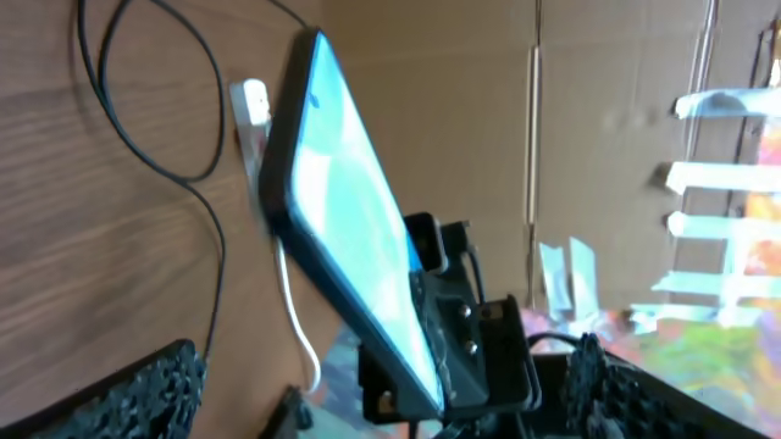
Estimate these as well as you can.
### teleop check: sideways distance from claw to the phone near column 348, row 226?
0.4 in to the left

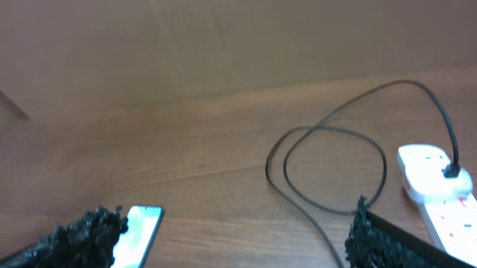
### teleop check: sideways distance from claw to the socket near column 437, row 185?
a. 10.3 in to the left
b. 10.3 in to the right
b

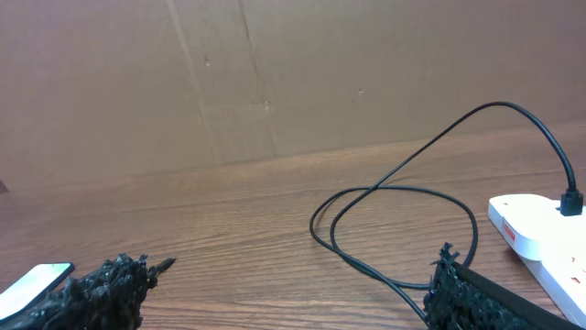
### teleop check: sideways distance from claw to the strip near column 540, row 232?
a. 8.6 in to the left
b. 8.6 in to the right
b

